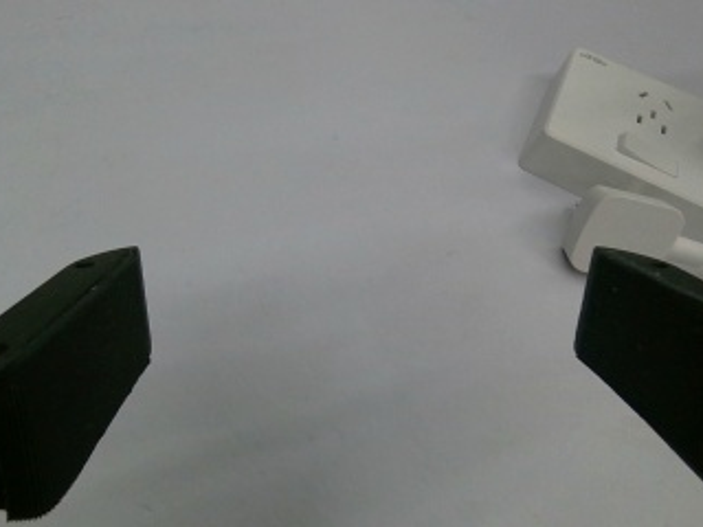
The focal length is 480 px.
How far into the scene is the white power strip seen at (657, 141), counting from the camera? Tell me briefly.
Maybe 23.7 centimetres.
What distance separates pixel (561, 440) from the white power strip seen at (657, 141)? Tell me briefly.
approx 15.6 centimetres
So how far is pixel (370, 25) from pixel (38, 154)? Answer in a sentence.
The distance is about 19.5 centimetres.
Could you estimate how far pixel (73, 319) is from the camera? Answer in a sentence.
It's roughly 6.9 centimetres from the lens.
